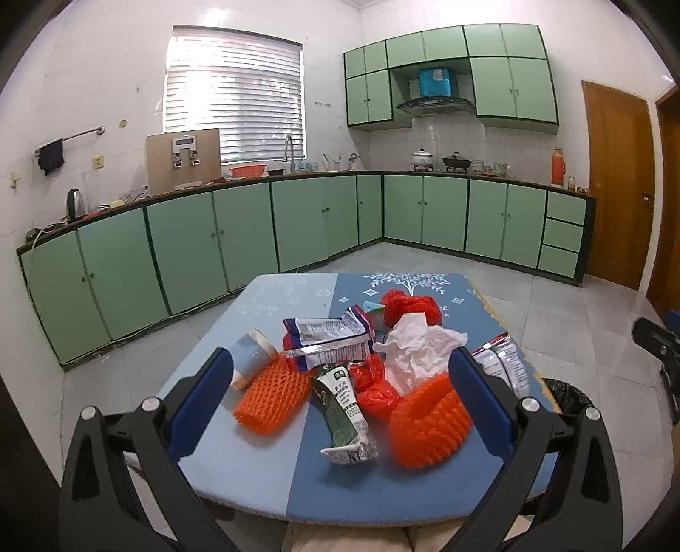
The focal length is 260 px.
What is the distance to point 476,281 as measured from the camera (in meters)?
1.80

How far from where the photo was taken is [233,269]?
1645mm

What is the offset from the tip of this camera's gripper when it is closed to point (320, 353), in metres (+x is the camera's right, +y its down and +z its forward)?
(-0.027, 0.057, 0.178)

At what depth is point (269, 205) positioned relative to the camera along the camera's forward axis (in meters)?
1.73

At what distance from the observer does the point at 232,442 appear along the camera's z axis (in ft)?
0.76

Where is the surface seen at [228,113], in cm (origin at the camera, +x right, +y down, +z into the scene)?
(-97.4, -141.4, 175.1)

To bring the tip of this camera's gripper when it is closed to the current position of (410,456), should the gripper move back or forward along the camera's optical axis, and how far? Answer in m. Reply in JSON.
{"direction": "forward", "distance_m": 0.056}

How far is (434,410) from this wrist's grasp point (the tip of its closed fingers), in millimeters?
133

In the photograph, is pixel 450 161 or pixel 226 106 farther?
pixel 450 161

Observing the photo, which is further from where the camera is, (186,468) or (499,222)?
(499,222)

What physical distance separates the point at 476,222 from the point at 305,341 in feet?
7.45

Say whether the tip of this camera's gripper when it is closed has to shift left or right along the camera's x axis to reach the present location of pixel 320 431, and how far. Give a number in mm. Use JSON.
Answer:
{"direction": "left", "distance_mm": 24}

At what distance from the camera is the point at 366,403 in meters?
0.24

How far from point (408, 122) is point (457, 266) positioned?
5.921ft

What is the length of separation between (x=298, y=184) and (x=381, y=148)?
1.74 m

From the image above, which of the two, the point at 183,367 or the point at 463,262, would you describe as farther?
the point at 463,262

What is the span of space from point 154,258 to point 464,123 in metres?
3.06

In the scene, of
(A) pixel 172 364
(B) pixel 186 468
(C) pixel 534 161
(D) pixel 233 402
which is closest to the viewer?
(B) pixel 186 468

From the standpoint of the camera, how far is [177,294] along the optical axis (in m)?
1.38

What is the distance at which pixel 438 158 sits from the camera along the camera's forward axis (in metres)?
2.61

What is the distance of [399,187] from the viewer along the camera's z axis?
253.1 cm

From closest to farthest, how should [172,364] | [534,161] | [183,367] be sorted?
[183,367]
[172,364]
[534,161]

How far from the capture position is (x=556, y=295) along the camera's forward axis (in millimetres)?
1480

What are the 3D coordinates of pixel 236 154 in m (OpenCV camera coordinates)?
(-0.914, -1.075, 1.941)

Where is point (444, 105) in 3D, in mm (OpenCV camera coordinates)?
(997, -1686, 1996)

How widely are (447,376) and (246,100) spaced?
251.0cm

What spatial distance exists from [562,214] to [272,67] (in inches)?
115.36
